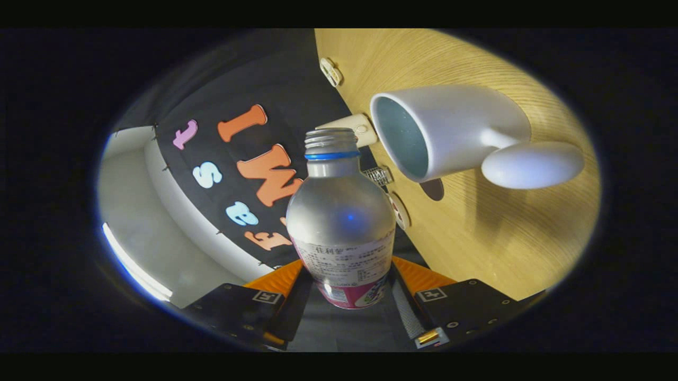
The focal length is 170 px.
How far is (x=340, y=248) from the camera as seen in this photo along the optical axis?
0.084 m

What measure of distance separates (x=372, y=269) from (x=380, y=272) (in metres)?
0.013

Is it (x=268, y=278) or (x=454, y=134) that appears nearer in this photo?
(x=454, y=134)

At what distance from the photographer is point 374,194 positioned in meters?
0.092

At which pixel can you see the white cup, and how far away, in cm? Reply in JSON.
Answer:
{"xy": [451, 129], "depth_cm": 6.6}

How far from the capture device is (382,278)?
0.113 metres

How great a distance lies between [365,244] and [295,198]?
0.157 feet

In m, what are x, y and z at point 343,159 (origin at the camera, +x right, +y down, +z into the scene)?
(0.000, -0.023, 0.088)

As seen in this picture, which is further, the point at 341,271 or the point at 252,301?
the point at 341,271

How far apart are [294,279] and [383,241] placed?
0.220 ft

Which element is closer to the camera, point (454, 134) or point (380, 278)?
point (454, 134)

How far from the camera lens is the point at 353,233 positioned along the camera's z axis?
8.3cm

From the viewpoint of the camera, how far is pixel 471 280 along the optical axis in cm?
7.0

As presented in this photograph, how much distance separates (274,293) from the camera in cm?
7.6

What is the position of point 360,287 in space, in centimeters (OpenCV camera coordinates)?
(1.2, 7.1, 10.4)

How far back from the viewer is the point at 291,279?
0.337 feet

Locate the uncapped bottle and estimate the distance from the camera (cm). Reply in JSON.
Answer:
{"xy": [341, 223], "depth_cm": 8.2}

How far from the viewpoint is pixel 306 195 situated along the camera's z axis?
9.0cm
